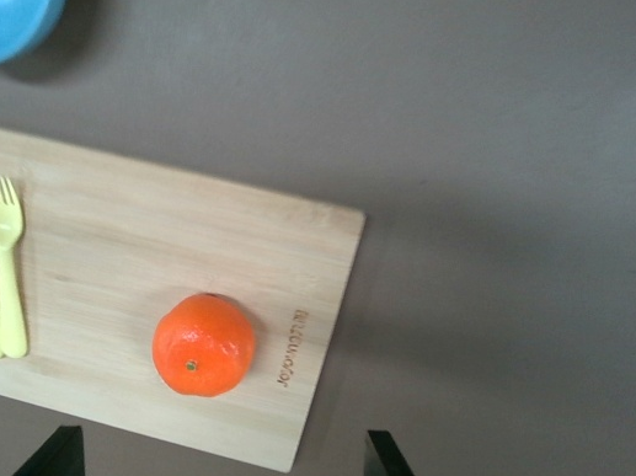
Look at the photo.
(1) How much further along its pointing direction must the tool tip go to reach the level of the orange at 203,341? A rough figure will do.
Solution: About 0.17 m along the axis.
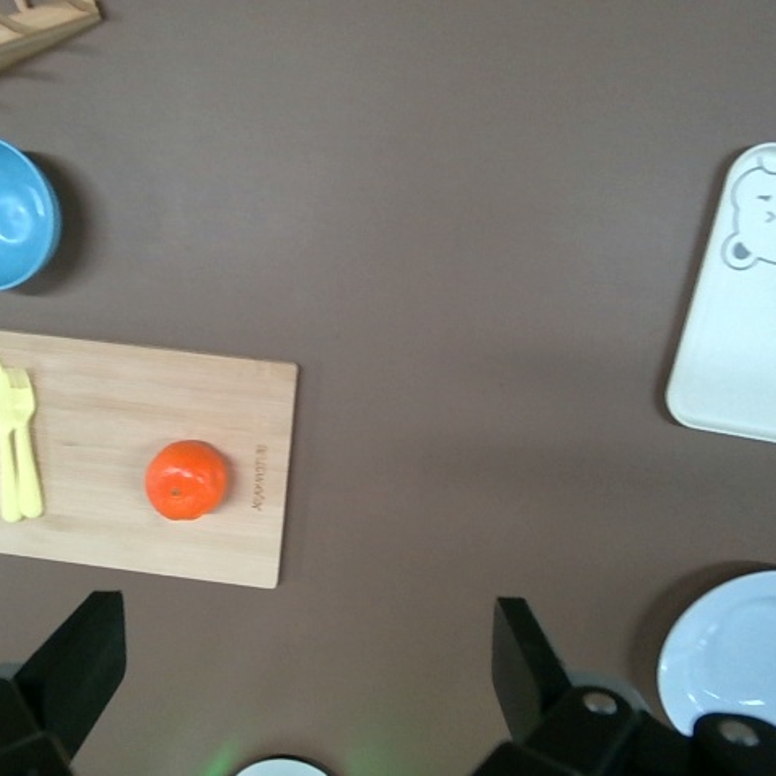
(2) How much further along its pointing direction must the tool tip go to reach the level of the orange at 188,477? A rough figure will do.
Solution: About 0.41 m along the axis.
